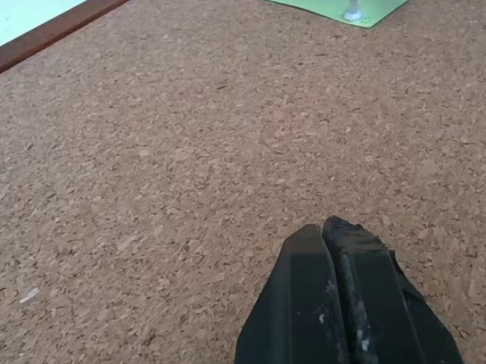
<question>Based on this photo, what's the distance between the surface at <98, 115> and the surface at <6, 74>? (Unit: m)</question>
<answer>0.063 m</answer>
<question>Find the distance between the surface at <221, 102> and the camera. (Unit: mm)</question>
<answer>160 mm</answer>
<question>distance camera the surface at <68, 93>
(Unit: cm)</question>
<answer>18.1 cm</answer>
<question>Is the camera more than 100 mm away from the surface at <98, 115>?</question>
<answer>yes</answer>
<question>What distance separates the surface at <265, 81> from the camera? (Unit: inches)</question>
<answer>6.5 in</answer>
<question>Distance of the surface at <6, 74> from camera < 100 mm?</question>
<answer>no</answer>
